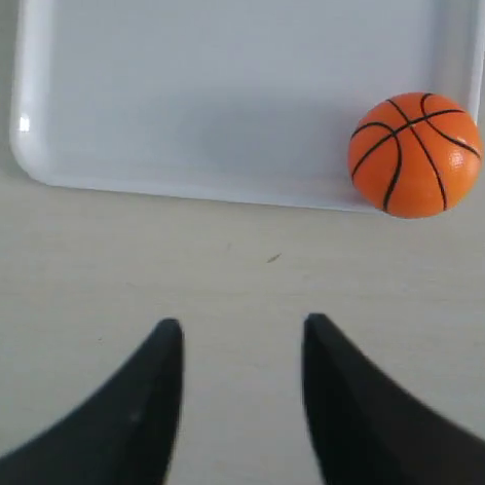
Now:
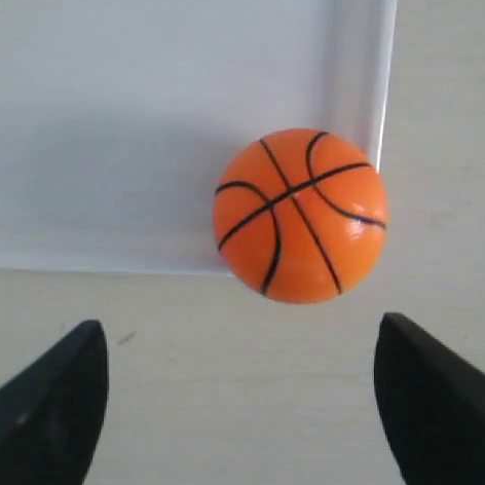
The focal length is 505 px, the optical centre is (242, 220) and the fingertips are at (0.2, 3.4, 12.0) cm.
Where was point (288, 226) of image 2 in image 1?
[408, 148]
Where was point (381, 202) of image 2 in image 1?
[477, 141]
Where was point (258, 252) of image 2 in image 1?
[383, 172]
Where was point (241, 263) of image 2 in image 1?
[369, 183]
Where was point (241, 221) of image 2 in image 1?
[372, 148]
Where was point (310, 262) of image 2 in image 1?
[422, 179]
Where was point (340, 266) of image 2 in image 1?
[446, 183]
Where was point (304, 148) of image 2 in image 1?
[419, 99]
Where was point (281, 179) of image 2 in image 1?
[402, 117]
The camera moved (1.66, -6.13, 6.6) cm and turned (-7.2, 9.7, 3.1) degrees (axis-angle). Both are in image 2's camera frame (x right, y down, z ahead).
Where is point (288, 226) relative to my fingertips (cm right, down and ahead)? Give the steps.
Same point in image 1: (408, 148)
Lens distortion: small
With the camera's turn undone = (408, 148) rotated by (7.2, -9.7, -3.1) degrees = (315, 79)
Shift in y = 79 - 226 = -147 px
Pixels from centre = 79 - 220 = -141 px
Depth = (focal length · move down - pixels from centre · move ahead) / shift = (505 · (-6.13) - (-141) · 6.6) / (-147) = (-3095.65 - (-930.6)) / (-147) = -2165.05 / (-147) = 14.7 cm
Right of the camera = (x - centre x) · depth / focal length = (288 - 242) · 14.7 / 505 = 1.3 cm
Down from the camera = (y - centre y) · depth / focal length = (226 - 220) · 14.7 / 505 = 0.2 cm
From the fingertips = (right, down, depth) - fingertips = (1.3, 0.2, 14.7) - (0.2, 3.4, 12.0) = (1.1, -3.2, 2.7) cm
Between the fingers? no
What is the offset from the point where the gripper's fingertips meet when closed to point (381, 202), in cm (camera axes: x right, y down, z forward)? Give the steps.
Same point in image 1: (477, 141)
Lens distortion: small
With the camera's turn undone = (477, 141) rotated by (7.2, -9.7, -3.1) degrees = (379, 71)
Shift in y = 71 - 202 = -131 px
Pixels from centre = 71 - 220 = -149 px
Depth = (focal length · move down - pixels from centre · move ahead) / shift = (505 · (-6.13) - (-149) · 6.6) / (-131) = (-3095.65 - (-983.4)) / (-131) = -2112.25 / (-131) = 16.1 cm
Right of the camera = (x - centre x) · depth / focal length = (381 - 242) · 16.1 / 505 = 4.4 cm
Down from the camera = (y - centre y) · depth / focal length = (202 - 220) · 16.1 / 505 = -0.6 cm
From the fingertips = (right, down, depth) - fingertips = (4.4, -0.6, 16.1) - (0.2, 3.4, 12.0) = (4.2, -4.0, 4.1) cm
Between the fingers? no
